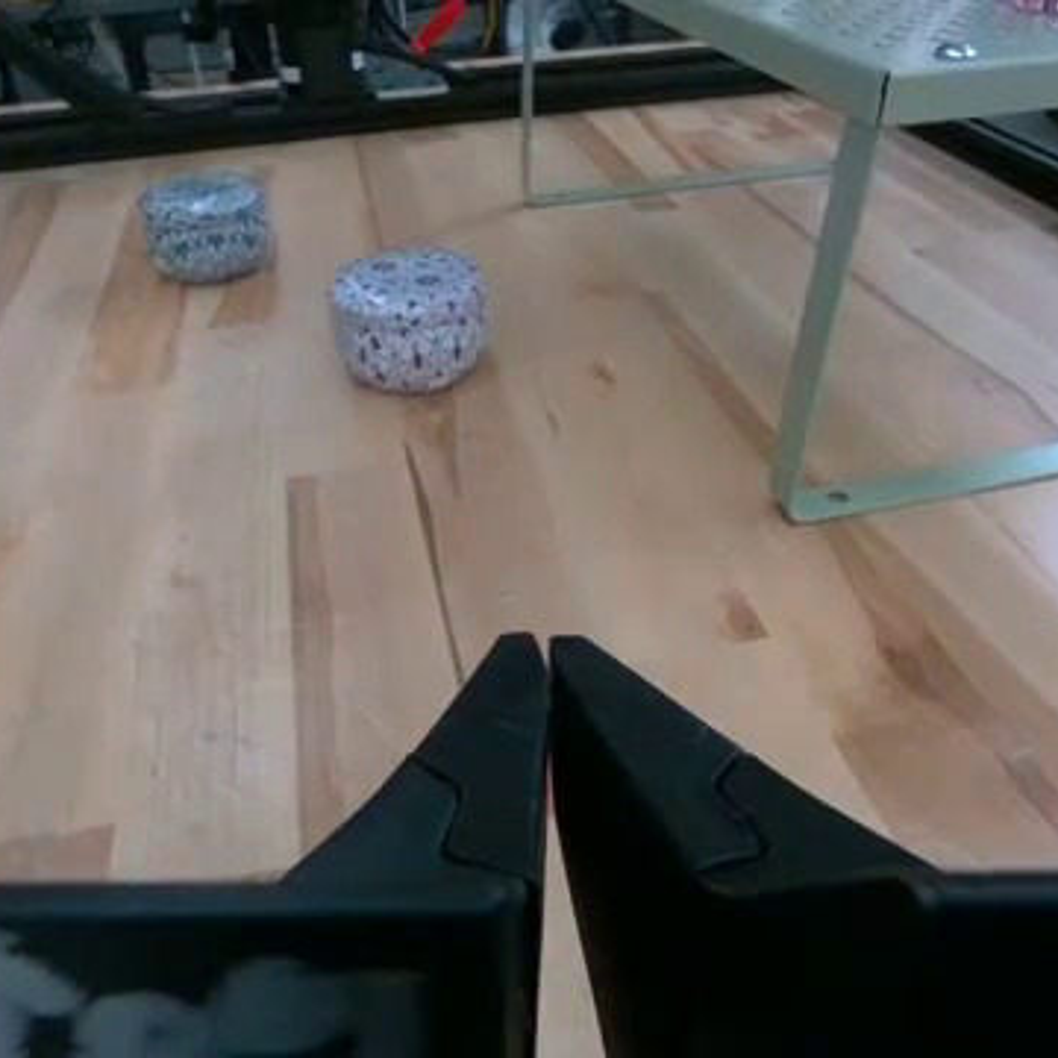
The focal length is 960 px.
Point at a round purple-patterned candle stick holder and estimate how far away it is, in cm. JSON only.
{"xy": [407, 292], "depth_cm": 36.2}
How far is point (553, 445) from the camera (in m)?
0.350
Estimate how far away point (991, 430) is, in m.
0.343
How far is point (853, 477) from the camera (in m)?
0.325
